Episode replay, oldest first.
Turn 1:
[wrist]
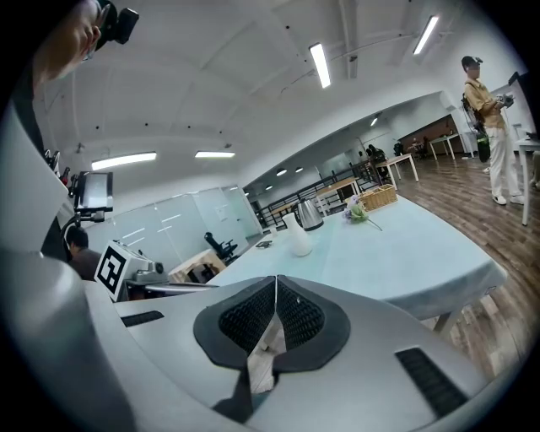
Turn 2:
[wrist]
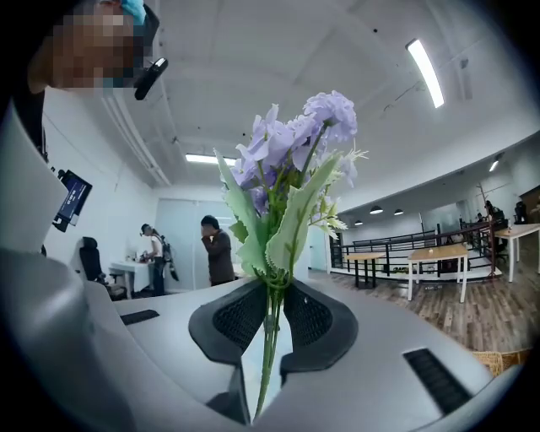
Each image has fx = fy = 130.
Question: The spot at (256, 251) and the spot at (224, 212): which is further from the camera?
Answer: The spot at (224, 212).

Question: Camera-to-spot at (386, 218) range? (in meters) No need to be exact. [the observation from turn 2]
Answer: ~3.4 m.

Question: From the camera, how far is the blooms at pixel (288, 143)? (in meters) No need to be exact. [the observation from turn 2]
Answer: ~0.1 m.

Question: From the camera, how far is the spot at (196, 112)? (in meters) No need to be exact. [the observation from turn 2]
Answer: ~1.9 m.

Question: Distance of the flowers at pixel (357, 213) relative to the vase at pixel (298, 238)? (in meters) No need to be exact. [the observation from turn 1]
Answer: ~0.3 m.

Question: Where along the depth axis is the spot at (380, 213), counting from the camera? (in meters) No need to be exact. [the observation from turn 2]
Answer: ~3.6 m.

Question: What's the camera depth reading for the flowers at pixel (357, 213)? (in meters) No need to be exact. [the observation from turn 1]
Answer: ~0.6 m.

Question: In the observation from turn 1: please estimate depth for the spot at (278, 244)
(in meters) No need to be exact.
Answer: ~0.9 m.

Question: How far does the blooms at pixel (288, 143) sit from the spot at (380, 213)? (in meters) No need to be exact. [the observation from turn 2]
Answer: ~5.0 m.

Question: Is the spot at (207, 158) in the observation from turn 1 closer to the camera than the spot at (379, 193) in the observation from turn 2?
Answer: No.

